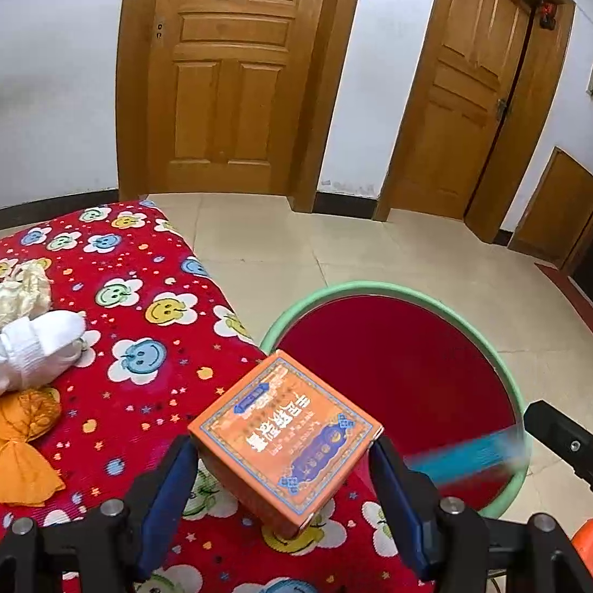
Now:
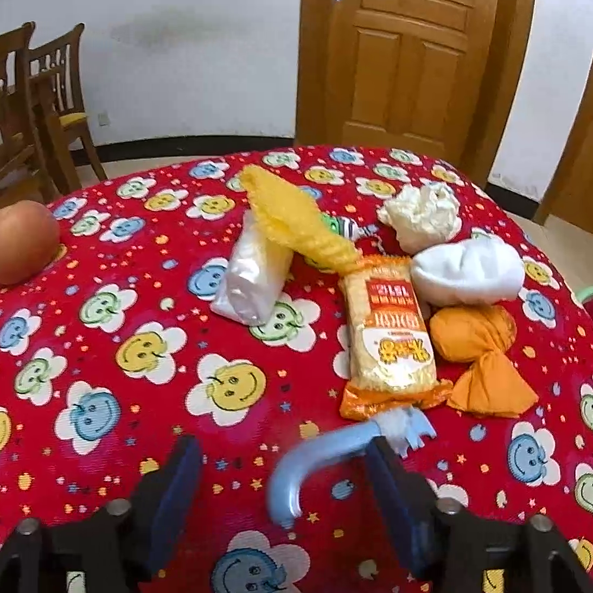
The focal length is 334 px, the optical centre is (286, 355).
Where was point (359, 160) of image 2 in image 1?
[43, 237]
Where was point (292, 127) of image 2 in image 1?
[116, 179]
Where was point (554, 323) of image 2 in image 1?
[153, 376]
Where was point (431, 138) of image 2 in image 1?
[256, 160]
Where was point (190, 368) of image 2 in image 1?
out of view
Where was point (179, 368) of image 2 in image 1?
out of view
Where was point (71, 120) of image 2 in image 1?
out of view
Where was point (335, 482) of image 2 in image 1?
out of view
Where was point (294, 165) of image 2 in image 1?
out of view
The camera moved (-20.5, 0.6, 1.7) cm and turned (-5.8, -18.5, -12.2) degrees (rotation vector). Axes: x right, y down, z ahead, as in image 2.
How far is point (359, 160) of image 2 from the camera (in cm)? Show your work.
In image 1: (43, 237)
Lens distortion: too large to triangulate
Depth ~ 30.0 cm
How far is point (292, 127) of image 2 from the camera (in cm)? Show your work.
In image 1: (116, 179)
Lens distortion: too large to triangulate
Depth ~ 133.5 cm
